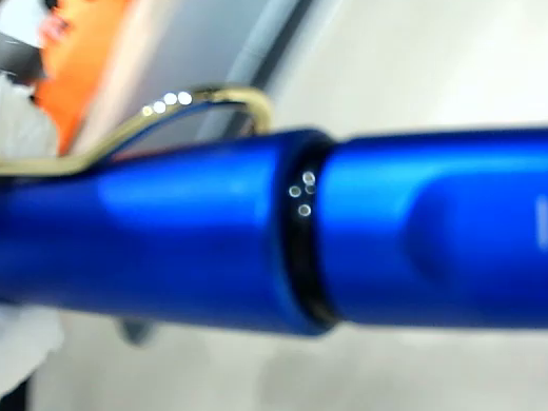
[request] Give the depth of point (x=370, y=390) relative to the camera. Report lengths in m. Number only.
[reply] 0.102
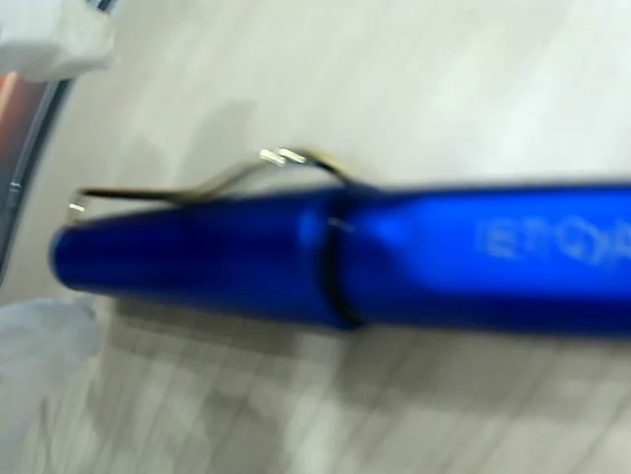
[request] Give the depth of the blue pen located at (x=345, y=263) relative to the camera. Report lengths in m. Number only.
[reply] 0.056
